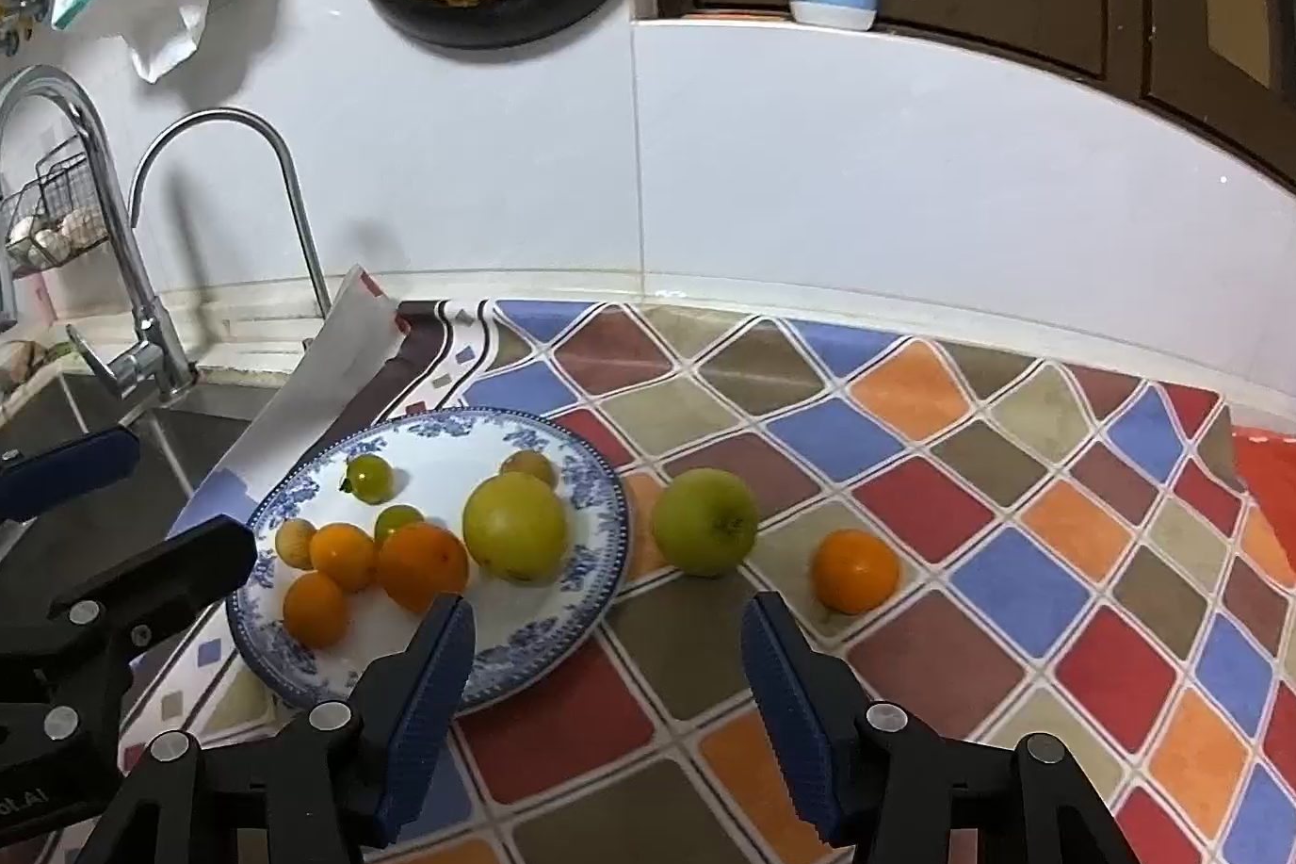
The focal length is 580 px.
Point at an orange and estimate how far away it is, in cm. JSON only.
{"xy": [851, 571], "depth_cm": 22.8}
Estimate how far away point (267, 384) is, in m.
0.486
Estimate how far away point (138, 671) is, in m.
0.223
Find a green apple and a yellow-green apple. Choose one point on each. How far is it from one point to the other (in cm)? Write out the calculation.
Green apple: pixel (704, 522), depth ≈ 24.7 cm
Yellow-green apple: pixel (515, 518), depth ≈ 25.1 cm
Difference across the image ≈ 8.2 cm
Depth difference = 25.1 − 24.7 = 0.4 cm
Straight-line distance = √(difference across the image² + depth difference²) = √(8.2² + 0.4²) = 8.2 cm
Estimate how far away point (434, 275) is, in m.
0.463
